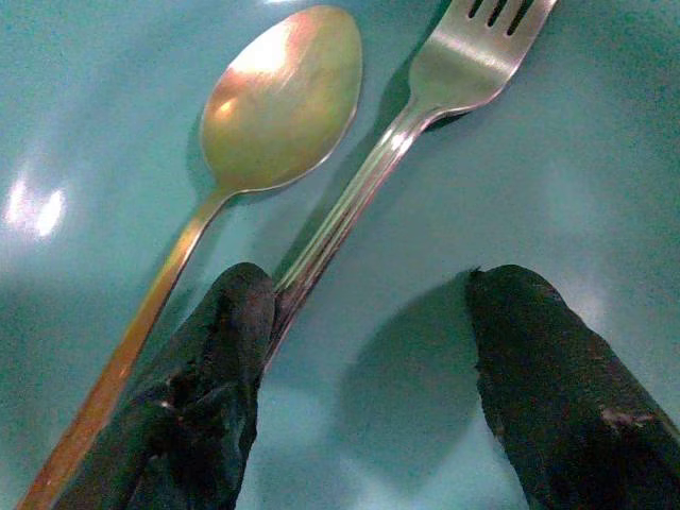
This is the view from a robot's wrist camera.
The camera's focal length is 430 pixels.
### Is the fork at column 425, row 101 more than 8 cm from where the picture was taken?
yes

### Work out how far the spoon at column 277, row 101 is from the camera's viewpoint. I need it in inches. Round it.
4

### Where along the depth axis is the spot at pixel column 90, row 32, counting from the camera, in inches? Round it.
4

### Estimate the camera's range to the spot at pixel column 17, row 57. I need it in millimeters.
106

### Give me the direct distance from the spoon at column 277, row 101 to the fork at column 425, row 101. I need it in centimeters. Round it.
4

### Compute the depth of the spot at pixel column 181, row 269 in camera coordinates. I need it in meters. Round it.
0.11

